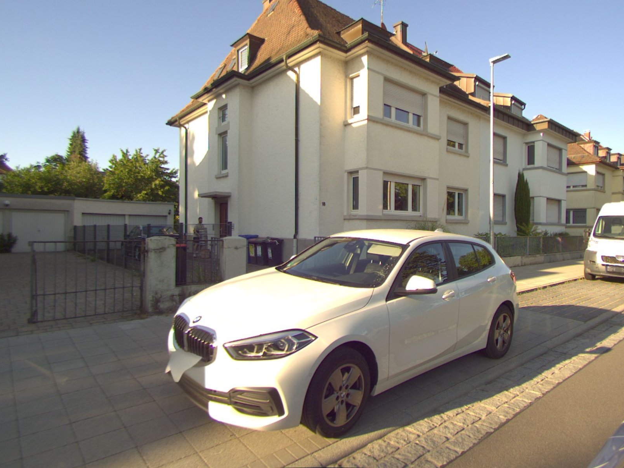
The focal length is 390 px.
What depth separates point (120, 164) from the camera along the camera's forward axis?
32337 millimetres

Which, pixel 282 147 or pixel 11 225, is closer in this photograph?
pixel 282 147

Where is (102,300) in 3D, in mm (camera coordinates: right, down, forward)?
(-3939, 1197, 7458)

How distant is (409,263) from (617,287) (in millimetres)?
9667

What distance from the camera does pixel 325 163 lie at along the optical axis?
1236 cm

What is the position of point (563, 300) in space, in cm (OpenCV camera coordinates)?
(537, 136, 809)

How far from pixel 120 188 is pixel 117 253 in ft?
100

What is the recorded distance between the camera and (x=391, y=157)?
42.5 feet

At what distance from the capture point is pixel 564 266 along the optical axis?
46.7 ft

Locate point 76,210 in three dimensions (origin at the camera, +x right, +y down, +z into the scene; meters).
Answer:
(-12.74, -1.23, 21.41)

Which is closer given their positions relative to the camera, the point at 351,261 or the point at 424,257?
the point at 424,257

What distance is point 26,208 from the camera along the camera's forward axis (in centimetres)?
2015

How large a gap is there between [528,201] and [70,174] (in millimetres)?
30802

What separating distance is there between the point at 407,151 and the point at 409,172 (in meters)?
0.68

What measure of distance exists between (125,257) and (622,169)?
137ft

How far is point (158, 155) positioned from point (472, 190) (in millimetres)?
27678

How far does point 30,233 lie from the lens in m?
20.3

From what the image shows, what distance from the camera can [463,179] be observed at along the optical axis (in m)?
17.7

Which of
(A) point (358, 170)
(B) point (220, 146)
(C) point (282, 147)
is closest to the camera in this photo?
(A) point (358, 170)

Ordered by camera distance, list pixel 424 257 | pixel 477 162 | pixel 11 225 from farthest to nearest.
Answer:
pixel 11 225 > pixel 477 162 > pixel 424 257

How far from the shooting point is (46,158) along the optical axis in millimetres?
42596

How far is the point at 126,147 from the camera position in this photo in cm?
3325

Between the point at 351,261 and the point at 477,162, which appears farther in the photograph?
the point at 477,162
